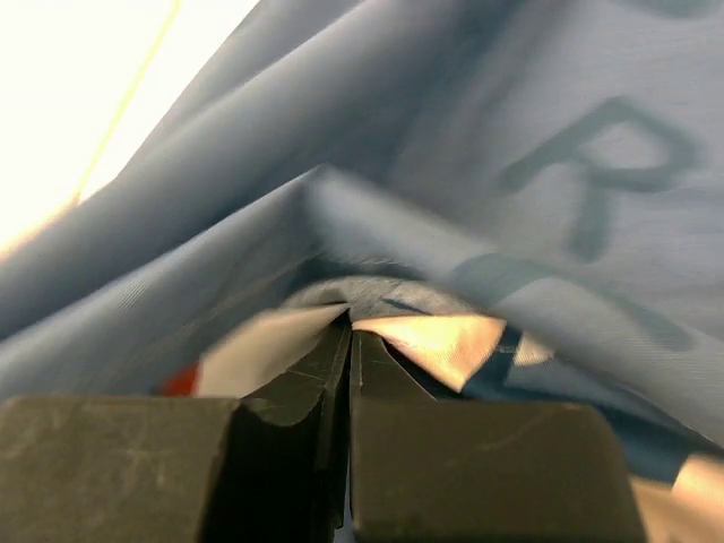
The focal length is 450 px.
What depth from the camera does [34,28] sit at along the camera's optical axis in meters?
0.576

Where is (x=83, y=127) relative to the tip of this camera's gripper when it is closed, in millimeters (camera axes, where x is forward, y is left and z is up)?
(476, 406, 220)

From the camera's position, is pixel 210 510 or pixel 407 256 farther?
pixel 407 256

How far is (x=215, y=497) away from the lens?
0.034 metres

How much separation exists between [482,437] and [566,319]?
0.086 meters

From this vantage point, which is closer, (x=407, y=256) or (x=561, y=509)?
(x=561, y=509)

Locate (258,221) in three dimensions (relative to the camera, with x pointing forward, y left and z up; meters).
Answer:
(0.132, 0.034, 0.014)

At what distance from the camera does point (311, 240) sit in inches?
5.41

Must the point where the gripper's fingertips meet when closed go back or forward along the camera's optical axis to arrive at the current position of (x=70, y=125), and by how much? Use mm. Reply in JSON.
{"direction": "forward", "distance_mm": 463}

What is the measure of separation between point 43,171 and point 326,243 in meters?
0.639

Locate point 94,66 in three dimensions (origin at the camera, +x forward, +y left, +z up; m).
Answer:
(0.630, 0.399, 0.290)

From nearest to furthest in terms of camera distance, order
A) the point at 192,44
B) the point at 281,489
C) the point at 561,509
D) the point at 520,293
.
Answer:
the point at 561,509
the point at 281,489
the point at 520,293
the point at 192,44

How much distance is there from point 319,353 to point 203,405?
0.072m

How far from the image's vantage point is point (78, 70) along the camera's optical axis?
0.615 metres

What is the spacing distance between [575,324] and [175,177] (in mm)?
123

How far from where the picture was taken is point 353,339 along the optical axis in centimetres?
12.0

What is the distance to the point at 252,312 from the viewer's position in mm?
140

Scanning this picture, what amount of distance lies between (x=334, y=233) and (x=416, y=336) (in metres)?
0.040

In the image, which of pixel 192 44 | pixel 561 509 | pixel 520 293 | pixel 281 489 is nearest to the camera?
pixel 561 509

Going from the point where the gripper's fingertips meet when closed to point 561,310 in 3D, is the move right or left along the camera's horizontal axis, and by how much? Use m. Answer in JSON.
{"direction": "right", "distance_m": 0.053}

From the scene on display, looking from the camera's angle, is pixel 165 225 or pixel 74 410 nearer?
pixel 74 410

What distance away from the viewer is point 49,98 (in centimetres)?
59.2

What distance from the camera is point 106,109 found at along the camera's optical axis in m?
0.647

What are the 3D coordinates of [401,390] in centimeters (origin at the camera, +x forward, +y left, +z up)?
(8.3, -0.5, -2.3)

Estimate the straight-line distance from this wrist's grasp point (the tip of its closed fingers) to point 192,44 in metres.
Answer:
0.630

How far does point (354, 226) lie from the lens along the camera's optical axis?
129 mm
